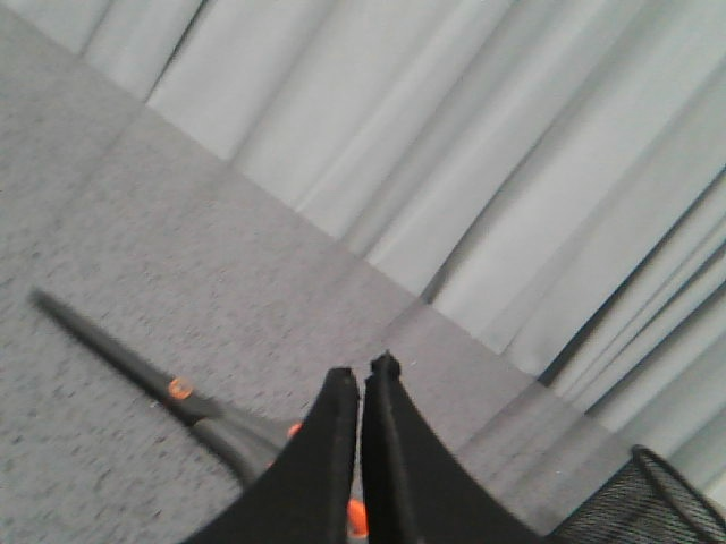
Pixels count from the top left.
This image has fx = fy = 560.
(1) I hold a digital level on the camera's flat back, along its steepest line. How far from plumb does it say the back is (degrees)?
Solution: 16
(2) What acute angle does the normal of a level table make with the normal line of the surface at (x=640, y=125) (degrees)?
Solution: 88
